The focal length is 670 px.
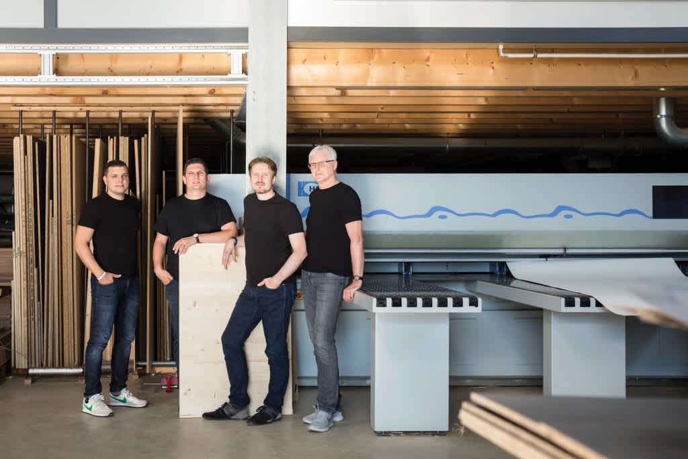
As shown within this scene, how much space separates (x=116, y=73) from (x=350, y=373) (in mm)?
2484

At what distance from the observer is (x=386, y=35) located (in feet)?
12.7

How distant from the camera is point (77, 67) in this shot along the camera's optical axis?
4.17m

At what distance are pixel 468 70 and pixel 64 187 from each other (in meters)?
3.06

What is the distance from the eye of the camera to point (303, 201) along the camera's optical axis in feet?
14.5

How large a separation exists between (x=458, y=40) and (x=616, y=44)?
0.95 m

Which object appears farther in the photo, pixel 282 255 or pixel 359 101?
pixel 359 101

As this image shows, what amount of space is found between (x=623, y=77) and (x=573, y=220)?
3.17 feet

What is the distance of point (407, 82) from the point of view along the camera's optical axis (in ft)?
13.8

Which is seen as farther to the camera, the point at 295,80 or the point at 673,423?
the point at 295,80

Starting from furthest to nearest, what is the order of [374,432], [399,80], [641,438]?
[399,80]
[374,432]
[641,438]

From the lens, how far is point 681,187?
14.8ft

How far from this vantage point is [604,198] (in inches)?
177

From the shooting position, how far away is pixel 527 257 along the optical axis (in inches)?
179

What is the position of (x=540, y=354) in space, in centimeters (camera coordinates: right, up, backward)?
(136, -87, -463)

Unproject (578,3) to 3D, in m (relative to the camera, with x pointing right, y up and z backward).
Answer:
(1.37, 1.33, -3.92)

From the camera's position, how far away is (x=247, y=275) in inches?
140

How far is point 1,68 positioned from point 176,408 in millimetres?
2415

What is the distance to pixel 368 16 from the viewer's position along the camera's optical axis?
3.88 meters

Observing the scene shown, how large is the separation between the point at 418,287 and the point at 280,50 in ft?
5.19

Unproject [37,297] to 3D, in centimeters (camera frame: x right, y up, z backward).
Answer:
(-225, -50, -490)

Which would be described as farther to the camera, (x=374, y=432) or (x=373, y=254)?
(x=373, y=254)

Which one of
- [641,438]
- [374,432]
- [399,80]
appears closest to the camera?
[641,438]
